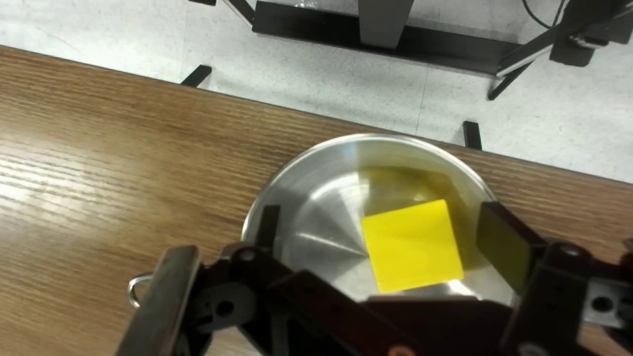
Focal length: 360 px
Out of the silver pan located at (311, 205) and the yellow block located at (413, 246), which is closer in?
The yellow block.
From where this photo was taken, how far away is the point at (386, 168)? Report lengths in metres.
About 0.189 m.
The point at (545, 155) and the point at (472, 193): which one is nearer to the camera?
The point at (472, 193).
depth of the point at (60, 288) relative to the point at (364, 324), how much more
Report lengths in metres.
About 0.160 m.
in the picture how much farther away the point at (412, 109) is than the point at (113, 193)
Report lengths in metres.
About 0.653 m.
how far away is the silver pan located at (311, 205) from the yellow block located at (413, 246)
Report lengths in metres.
About 0.058 m.
